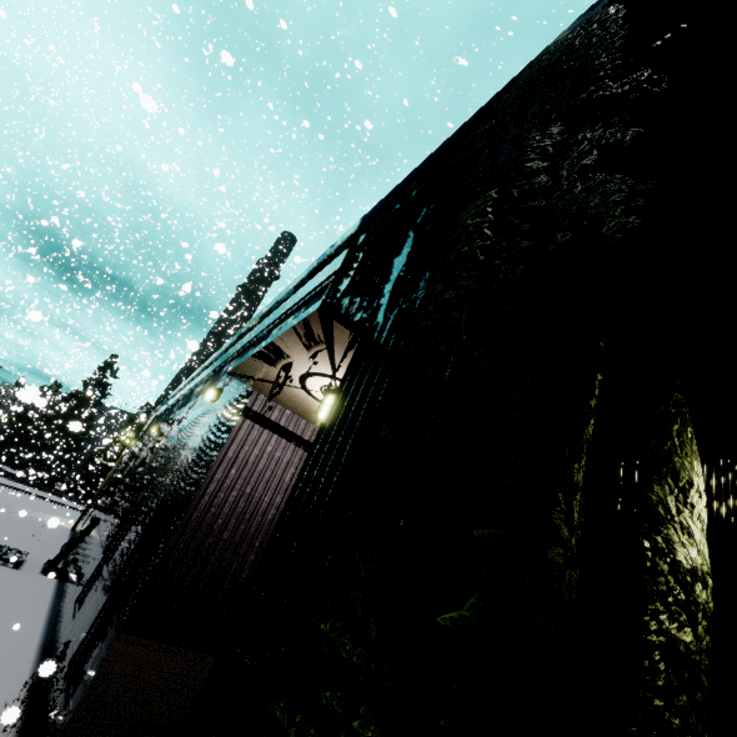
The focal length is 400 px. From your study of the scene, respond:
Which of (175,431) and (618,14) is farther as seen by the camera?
(175,431)

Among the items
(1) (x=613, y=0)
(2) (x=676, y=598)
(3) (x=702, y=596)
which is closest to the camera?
(2) (x=676, y=598)

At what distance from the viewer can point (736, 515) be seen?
306cm

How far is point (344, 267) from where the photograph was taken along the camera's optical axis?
567cm

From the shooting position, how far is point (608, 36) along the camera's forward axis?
2656 mm

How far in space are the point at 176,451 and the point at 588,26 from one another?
9620mm

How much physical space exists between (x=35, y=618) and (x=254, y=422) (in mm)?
8089

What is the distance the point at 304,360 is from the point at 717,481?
3.92 meters

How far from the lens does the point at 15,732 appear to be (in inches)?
203

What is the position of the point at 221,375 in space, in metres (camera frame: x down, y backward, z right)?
(0.21, -11.49, -4.23)

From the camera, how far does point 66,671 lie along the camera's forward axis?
5.64 metres

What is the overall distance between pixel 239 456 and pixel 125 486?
1080cm

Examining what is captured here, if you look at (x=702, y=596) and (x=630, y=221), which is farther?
(x=702, y=596)

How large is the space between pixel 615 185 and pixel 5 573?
1620 centimetres

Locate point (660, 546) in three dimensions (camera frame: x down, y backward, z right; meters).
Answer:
(0.84, -1.85, 1.37)

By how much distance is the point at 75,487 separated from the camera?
158 ft

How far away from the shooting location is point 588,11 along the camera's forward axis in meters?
3.47

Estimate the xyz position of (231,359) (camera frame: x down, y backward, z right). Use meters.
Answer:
(-0.25, -11.28, -3.87)

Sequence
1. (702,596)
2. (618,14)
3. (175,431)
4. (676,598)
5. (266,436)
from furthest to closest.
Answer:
(175,431) → (266,436) → (618,14) → (702,596) → (676,598)

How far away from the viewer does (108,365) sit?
5954cm

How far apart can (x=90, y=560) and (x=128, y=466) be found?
8.42 m

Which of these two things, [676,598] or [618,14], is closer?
[676,598]

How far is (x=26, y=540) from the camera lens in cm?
1647
